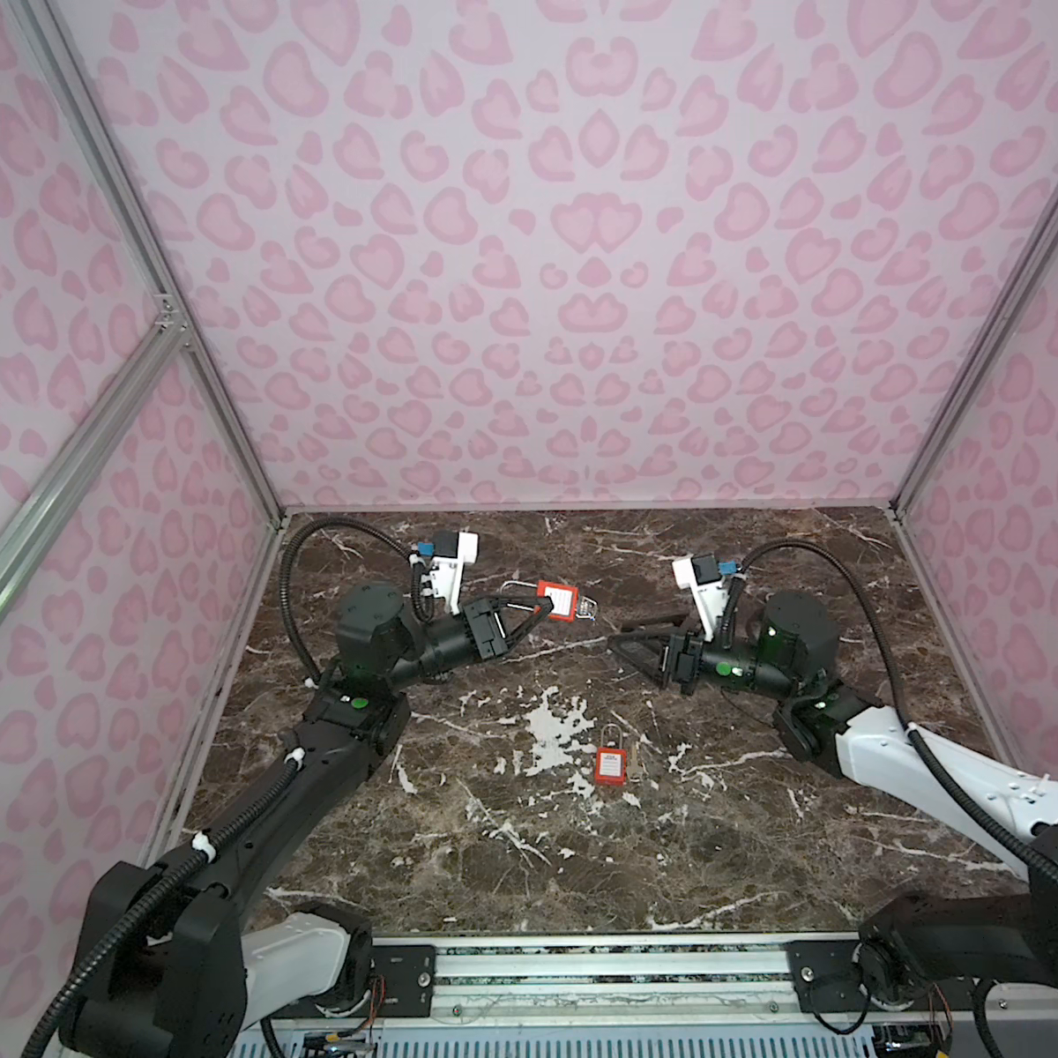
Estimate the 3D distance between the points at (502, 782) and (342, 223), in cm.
78.4
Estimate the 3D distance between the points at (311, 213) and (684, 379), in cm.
59.0
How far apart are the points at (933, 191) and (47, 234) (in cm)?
106.7
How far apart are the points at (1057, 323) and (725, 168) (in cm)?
50.2
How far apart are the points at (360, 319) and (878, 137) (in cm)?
72.8
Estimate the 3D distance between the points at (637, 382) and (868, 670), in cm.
57.7
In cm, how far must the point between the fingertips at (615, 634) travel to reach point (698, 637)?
10.7
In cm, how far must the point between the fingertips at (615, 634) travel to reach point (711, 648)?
11.2
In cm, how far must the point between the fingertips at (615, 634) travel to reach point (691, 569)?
12.1
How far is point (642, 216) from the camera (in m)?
0.889
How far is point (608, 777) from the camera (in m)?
0.891
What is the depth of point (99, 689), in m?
0.824
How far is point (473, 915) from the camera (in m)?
0.797
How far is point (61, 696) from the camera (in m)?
0.763
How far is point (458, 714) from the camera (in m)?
0.964
